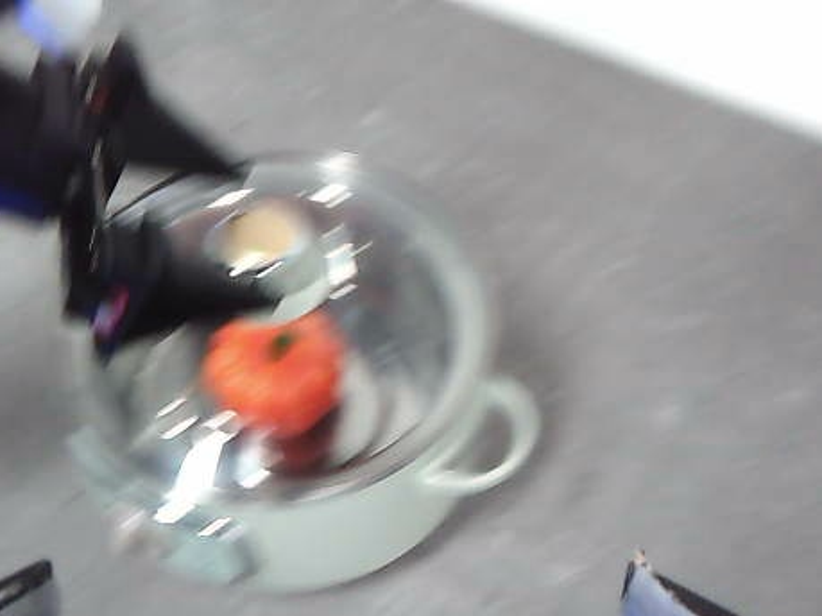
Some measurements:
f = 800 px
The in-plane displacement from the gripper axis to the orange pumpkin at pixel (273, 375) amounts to 3.9 cm to the left and 6.6 cm down.
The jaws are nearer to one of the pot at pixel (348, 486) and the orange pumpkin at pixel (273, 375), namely the pot.
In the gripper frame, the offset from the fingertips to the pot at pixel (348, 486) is 0.3 cm to the right, 9.3 cm down and 23.2 cm forward.
